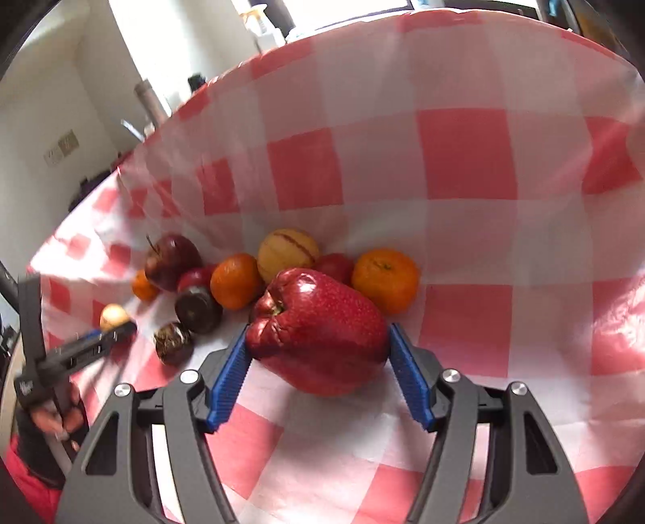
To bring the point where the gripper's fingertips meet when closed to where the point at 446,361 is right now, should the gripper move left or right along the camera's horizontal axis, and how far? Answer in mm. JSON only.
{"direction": "right", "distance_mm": 64}

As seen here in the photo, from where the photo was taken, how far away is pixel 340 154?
5.78 inches

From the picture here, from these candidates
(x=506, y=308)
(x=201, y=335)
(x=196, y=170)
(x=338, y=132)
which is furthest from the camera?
(x=196, y=170)

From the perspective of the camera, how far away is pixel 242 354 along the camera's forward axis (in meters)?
0.094

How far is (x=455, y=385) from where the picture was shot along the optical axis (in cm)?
6.3

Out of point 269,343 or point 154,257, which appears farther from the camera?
point 154,257

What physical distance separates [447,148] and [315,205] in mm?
97

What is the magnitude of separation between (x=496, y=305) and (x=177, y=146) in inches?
12.55

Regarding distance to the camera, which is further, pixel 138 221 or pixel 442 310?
pixel 138 221

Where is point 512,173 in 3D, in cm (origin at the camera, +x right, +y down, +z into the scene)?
(10.3, -4.9, 9.7)

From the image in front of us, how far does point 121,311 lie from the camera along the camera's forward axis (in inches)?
8.52

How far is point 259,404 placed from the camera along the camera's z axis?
0.426 feet

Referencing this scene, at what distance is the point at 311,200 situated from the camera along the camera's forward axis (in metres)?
0.173

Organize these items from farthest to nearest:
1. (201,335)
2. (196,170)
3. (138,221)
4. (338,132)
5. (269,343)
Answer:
1. (138,221)
2. (196,170)
3. (201,335)
4. (338,132)
5. (269,343)

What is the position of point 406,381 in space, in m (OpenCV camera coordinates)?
(0.032, 0.044, 0.082)

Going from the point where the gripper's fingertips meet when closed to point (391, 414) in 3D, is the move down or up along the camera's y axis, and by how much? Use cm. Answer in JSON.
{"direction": "down", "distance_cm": 3.7}

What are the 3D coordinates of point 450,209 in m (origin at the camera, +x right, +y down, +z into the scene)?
(0.074, -0.032, 0.126)

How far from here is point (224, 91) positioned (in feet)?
0.518

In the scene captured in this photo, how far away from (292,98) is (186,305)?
172 mm

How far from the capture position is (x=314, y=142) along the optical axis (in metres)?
0.151

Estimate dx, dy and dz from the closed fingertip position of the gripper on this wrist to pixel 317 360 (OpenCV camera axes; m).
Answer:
(-0.003, -0.001, -0.041)

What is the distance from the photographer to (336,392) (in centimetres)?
10.0

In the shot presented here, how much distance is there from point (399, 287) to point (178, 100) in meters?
0.842

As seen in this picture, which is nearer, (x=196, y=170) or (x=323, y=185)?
(x=323, y=185)

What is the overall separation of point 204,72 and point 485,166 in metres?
1.076

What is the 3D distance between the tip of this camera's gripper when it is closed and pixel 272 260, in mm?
59

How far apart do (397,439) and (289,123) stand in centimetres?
19.9
